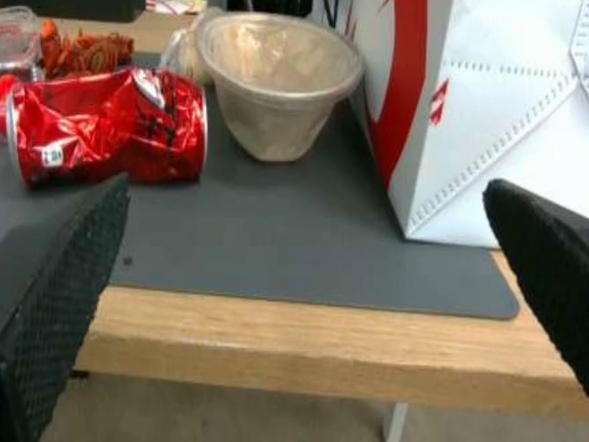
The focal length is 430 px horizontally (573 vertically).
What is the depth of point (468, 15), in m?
0.247
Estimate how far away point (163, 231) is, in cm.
28.8
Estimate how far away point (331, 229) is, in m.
0.304
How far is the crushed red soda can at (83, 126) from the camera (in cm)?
28.7
